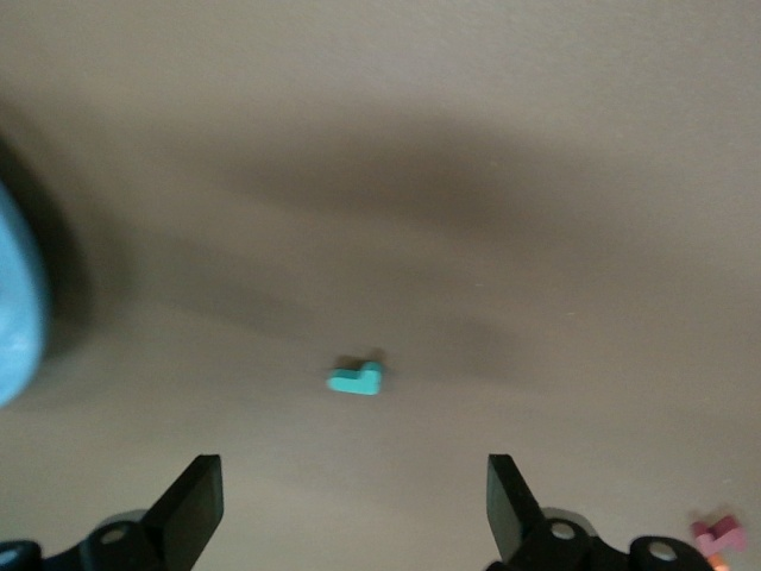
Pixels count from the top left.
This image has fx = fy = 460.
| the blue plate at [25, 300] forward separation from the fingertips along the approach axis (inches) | 1.8 |
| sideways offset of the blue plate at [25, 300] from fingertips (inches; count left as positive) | +6.0 |
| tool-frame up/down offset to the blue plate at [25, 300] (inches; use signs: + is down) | -2.1 |
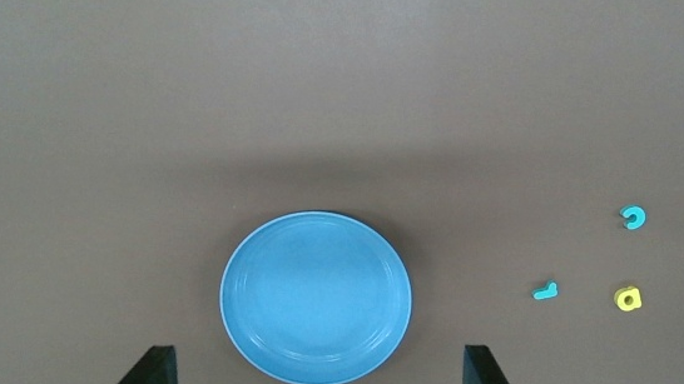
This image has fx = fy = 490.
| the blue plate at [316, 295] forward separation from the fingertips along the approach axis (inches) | 13.7 |
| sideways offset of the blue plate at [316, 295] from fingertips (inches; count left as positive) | +1.1 |
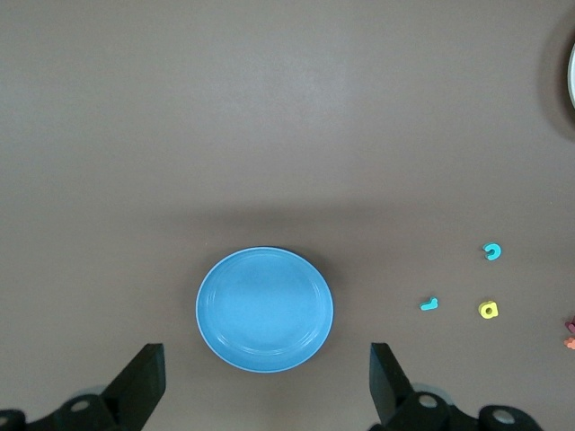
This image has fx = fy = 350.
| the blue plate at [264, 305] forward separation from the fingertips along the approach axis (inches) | 13.7 |
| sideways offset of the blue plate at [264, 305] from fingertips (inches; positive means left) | +1.1 |
